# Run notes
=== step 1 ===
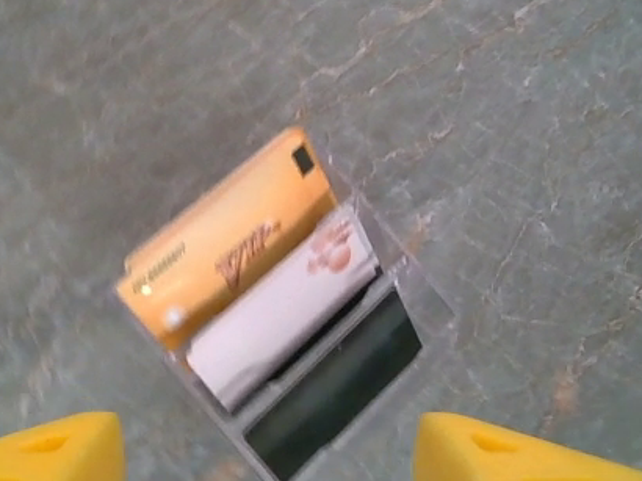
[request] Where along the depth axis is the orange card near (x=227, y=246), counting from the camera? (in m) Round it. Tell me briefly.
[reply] Close to 0.24 m.
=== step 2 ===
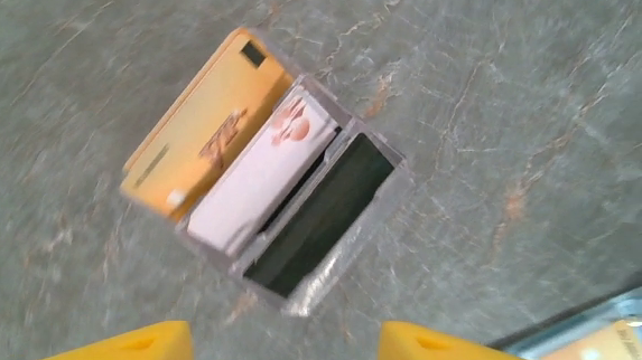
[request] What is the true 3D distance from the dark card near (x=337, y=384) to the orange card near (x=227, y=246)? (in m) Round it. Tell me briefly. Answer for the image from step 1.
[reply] About 0.07 m, straight-line.
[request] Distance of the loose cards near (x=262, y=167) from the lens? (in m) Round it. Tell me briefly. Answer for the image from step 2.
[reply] About 0.22 m.
